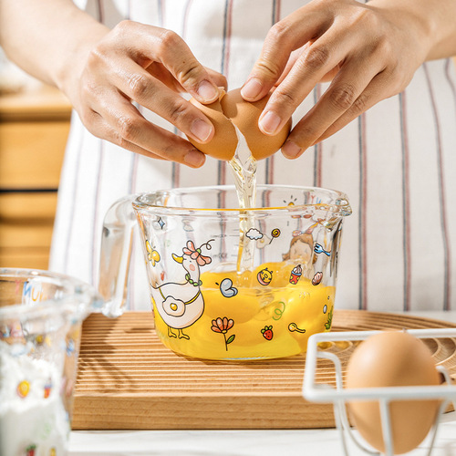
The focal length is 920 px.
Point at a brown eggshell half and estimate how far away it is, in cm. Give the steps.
Pixel: (251, 123)
Edges: (227, 93), (275, 151)
Apparent span = √((275 - 227)² + (151 - 93)²) = 75 px
Real span ≈ 4.5 cm
Depth = focal length · real span / apparent span = 920 · 4.5 / 75 = 55.2 cm
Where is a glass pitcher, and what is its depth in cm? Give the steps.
Pixel: (231, 267)
Edges: (101, 260), (335, 273)
Apparent span = √((335 - 101)² + (273 - 260)²) = 234 px
Real span ≈ 14.1 cm
Depth = focal length · real span / apparent span = 920 · 14.1 / 234 = 55.4 cm
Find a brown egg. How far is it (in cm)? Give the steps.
Pixel: (243, 122)
Edges: (191, 102), (284, 141)
Apparent span = √((284 - 191)² + (141 - 102)²) = 101 px
Real span ≈ 6.0 cm
Depth = focal length · real span / apparent span = 920 · 6.0 / 101 = 54.7 cm
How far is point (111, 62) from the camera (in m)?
0.583
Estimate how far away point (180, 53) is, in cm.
55.0
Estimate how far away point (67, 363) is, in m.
0.418
